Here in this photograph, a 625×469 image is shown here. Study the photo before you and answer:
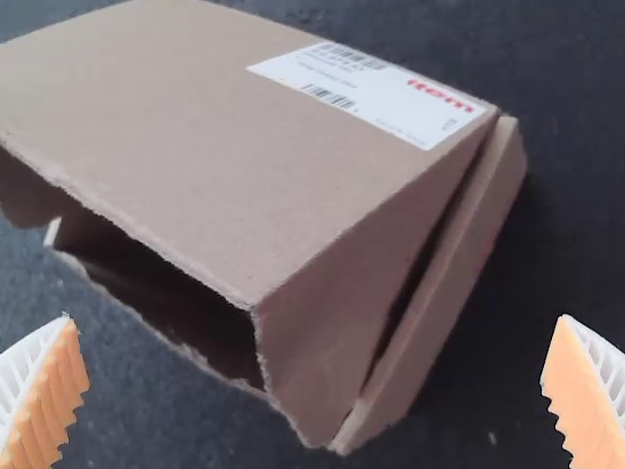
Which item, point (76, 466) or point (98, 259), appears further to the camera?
point (76, 466)

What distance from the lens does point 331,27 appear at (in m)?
0.330

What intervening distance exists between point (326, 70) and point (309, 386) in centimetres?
10.7

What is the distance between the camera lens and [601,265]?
26.5 centimetres

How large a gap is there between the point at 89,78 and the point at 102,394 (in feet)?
0.773

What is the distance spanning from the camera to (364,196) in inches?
6.16

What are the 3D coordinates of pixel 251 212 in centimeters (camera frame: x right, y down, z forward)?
(-1.4, -0.5, 14.8)

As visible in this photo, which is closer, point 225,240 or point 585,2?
point 225,240

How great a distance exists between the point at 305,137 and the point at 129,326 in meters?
0.230

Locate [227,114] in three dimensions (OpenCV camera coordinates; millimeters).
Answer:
(-25, -36, 183)

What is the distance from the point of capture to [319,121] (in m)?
0.183

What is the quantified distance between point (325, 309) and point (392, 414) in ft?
0.391

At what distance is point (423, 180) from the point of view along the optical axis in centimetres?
17.2

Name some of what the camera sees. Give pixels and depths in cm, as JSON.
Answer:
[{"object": "white label", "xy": [362, 94], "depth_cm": 20.0}]

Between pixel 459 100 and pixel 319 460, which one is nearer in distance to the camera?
pixel 459 100

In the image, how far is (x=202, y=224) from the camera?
144mm

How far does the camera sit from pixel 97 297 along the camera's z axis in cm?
37.4

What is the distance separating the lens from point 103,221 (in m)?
0.285
